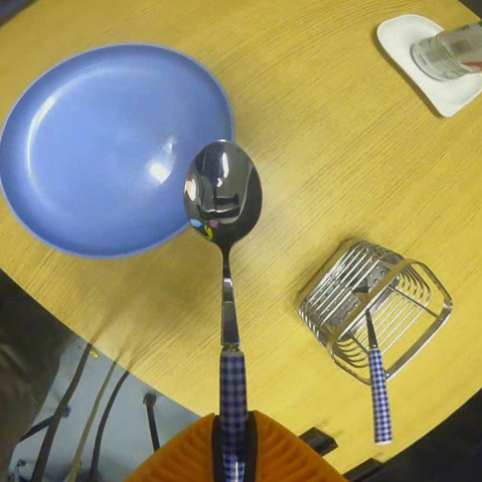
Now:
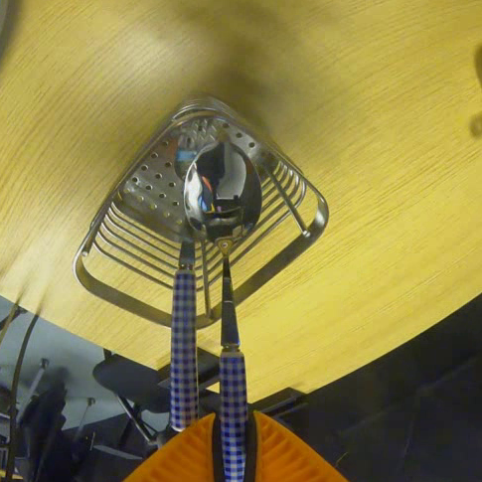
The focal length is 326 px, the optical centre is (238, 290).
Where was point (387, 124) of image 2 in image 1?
[448, 247]
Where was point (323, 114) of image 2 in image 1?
[415, 245]
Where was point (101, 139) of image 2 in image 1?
[284, 260]
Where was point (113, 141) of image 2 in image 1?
[293, 263]
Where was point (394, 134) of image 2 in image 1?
[451, 253]
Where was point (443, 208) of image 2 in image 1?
[481, 297]
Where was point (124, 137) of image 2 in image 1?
[300, 261]
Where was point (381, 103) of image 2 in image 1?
[444, 234]
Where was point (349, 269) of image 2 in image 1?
[425, 352]
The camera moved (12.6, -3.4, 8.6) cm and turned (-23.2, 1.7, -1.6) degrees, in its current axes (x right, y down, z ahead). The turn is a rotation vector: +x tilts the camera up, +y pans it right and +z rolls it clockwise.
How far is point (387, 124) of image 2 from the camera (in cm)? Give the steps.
Match in image 1: (448, 247)
Lens distortion: too large to triangulate
Depth ~ 18.9 cm
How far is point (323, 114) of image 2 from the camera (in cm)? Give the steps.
Match in image 1: (415, 245)
Lens distortion: too large to triangulate
Depth ~ 18.3 cm
